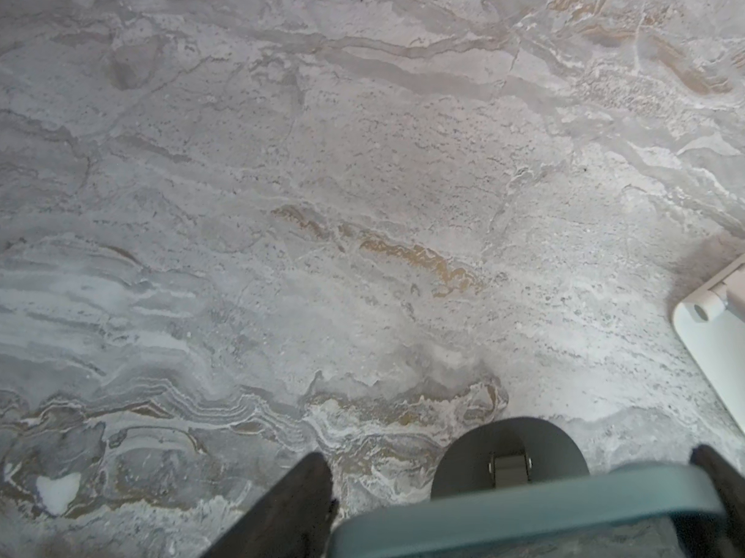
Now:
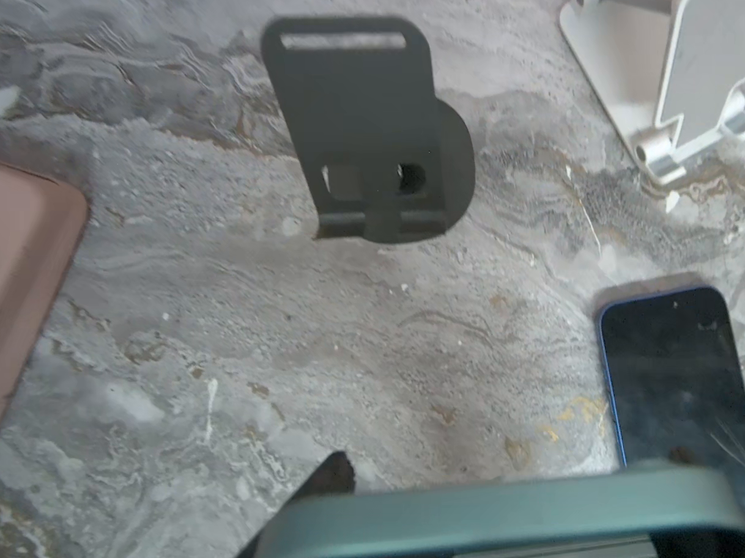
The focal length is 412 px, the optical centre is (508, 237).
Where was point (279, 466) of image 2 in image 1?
out of view
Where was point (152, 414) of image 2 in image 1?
out of view
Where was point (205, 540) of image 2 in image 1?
out of view
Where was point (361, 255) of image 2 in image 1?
out of view
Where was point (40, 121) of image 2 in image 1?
[105, 514]
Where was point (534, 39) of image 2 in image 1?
[644, 340]
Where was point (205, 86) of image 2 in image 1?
[285, 446]
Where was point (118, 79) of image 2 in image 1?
[188, 449]
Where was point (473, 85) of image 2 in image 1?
[583, 407]
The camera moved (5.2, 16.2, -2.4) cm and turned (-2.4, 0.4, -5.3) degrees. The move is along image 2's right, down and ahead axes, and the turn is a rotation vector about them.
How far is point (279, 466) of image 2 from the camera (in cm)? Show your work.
In image 1: out of view, so can't triangulate
Depth by eye ≈ 21.1 cm
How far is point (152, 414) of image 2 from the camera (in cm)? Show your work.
In image 1: out of view, so can't triangulate
Depth by eye ≈ 21.2 cm
